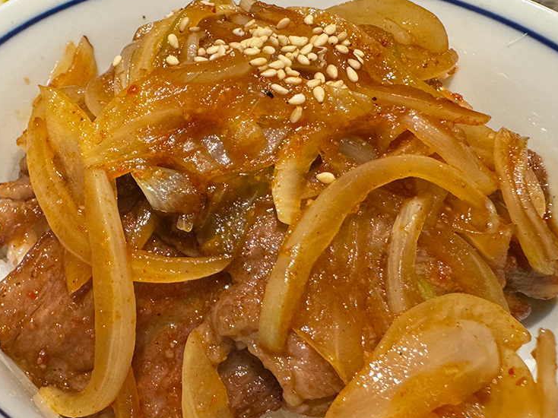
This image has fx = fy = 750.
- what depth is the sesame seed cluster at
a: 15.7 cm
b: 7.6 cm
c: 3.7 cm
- a
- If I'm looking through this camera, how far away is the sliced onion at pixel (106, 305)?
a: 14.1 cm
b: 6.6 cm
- a
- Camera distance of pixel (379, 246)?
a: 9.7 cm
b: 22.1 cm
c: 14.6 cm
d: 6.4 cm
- c
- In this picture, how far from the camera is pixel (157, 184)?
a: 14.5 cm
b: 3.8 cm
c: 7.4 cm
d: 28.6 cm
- a
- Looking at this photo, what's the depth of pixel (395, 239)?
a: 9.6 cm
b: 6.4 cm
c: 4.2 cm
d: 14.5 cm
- d
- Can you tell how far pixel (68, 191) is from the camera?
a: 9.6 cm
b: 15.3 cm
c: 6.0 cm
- b
